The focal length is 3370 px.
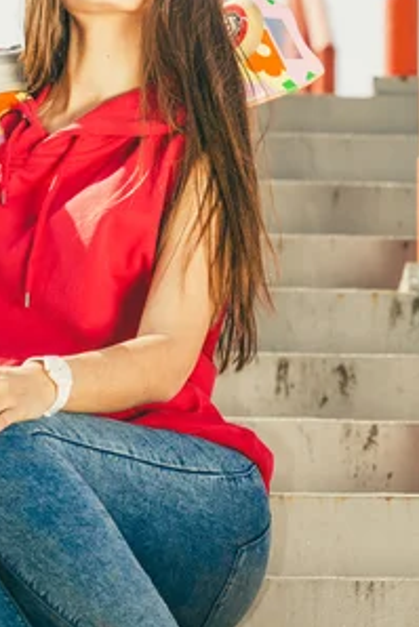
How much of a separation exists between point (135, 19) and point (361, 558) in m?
0.76

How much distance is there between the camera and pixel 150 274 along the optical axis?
12.4 feet

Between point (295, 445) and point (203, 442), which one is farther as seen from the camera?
point (295, 445)

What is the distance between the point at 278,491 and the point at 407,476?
18cm

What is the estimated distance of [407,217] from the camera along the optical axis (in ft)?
19.2

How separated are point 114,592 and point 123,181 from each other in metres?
0.72

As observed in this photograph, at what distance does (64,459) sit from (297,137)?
3030mm

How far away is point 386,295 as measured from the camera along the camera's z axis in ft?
17.3

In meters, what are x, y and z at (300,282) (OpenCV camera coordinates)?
(0.15, -0.05, 5.61)

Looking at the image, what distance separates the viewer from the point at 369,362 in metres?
4.96

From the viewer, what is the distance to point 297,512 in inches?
169

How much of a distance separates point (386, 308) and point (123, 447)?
6.18 feet

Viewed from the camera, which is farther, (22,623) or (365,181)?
(365,181)

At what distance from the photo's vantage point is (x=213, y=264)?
371cm

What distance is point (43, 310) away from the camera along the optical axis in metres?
3.72

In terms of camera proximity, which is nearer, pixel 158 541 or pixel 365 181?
pixel 158 541

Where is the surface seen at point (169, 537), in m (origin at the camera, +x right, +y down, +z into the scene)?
(-0.04, 0.23, 3.45)

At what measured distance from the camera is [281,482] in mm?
4671

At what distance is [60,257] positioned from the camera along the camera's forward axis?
3.73 meters

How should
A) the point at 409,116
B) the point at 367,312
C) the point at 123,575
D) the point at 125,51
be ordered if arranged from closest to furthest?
1. the point at 123,575
2. the point at 125,51
3. the point at 367,312
4. the point at 409,116

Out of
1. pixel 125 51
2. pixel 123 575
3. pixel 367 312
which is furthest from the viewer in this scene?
pixel 367 312

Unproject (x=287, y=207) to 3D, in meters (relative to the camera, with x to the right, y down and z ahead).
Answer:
(0.14, -0.19, 5.89)

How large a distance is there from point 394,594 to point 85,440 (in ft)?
2.51
